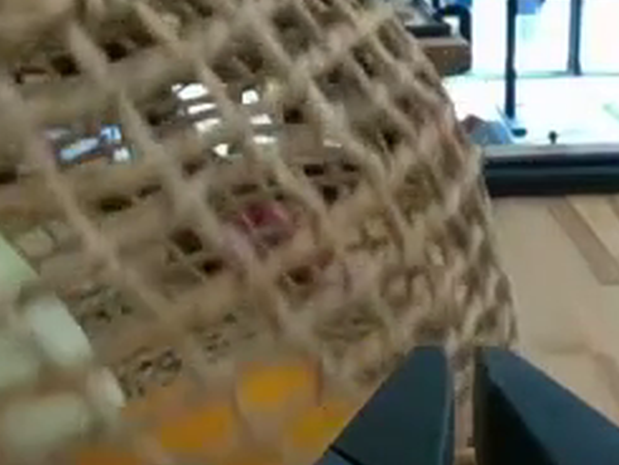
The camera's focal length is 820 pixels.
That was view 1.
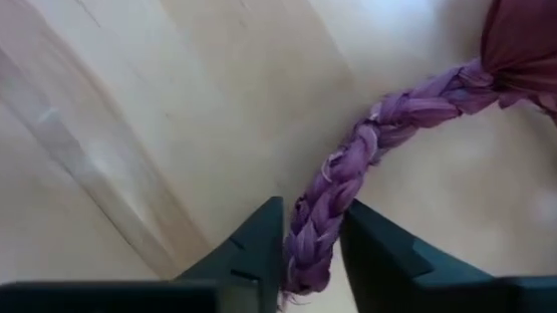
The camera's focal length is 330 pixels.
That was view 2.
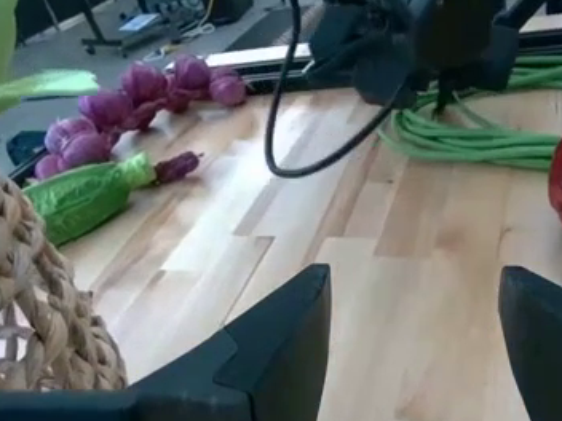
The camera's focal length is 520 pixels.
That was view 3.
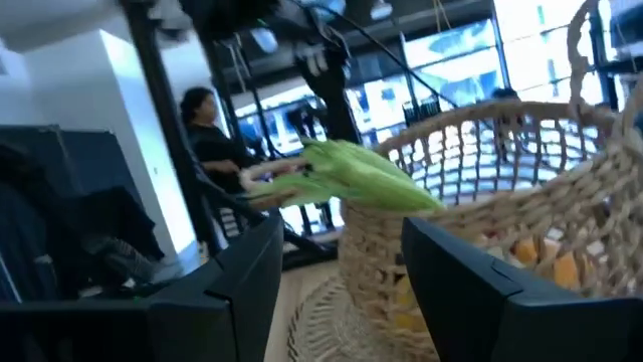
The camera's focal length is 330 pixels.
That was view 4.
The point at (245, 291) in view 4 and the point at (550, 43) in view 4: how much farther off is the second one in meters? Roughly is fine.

3.84 meters

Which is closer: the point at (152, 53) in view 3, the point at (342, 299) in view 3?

the point at (342, 299) in view 3

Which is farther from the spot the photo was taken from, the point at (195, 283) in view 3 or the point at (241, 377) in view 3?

the point at (195, 283) in view 3

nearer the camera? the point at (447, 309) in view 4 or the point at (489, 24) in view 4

the point at (447, 309) in view 4

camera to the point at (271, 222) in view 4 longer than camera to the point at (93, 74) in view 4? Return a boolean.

false

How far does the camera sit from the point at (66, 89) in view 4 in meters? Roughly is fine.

3.36 meters

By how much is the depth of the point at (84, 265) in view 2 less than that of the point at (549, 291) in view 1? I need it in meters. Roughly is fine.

0.43 meters

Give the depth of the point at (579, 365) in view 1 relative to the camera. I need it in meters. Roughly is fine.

0.44 meters

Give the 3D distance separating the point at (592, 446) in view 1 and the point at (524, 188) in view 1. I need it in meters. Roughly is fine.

0.70 meters

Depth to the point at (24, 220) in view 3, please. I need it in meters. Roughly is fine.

0.26 meters

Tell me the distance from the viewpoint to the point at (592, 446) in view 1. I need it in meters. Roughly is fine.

0.07 meters

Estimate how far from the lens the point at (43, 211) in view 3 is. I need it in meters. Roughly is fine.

0.50 meters

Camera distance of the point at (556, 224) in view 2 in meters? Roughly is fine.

0.14 meters

